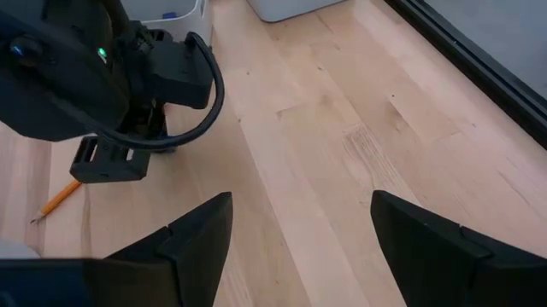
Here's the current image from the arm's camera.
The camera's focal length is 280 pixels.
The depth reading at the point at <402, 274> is 8 cm.
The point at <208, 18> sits 43 cm from the camera.
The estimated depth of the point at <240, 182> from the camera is 30 cm.
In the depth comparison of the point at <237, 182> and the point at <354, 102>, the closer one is the point at <237, 182>.
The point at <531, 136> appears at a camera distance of 31 cm.
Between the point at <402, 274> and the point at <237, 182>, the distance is 23 cm.
